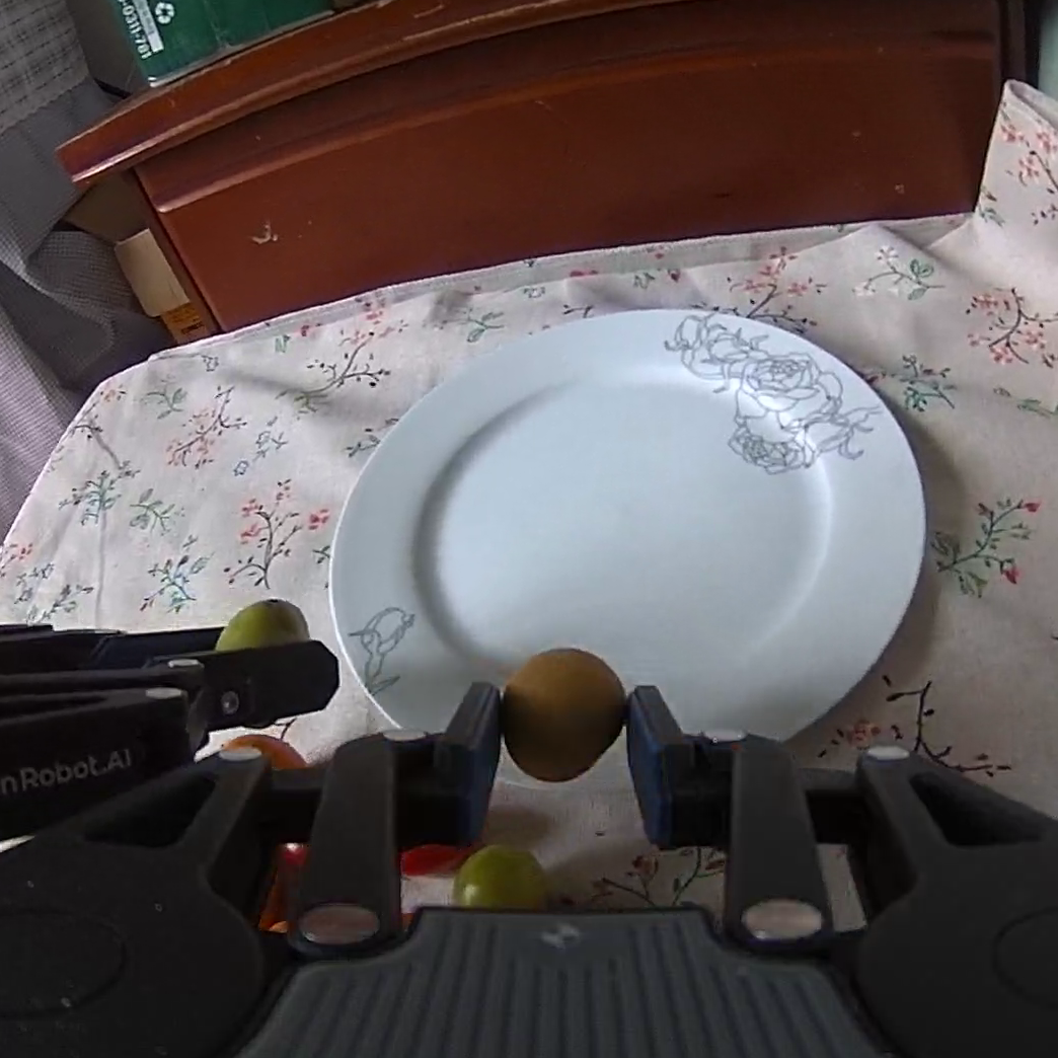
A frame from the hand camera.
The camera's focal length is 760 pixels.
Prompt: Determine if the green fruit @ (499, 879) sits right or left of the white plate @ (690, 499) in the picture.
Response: Left

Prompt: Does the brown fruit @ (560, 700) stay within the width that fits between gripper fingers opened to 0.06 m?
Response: Yes

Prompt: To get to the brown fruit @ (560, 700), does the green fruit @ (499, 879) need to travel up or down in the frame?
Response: Up

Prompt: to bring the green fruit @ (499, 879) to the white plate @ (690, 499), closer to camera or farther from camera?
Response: Farther

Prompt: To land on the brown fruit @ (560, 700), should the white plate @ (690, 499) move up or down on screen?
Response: Down

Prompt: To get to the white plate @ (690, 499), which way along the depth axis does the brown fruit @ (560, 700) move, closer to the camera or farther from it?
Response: Farther

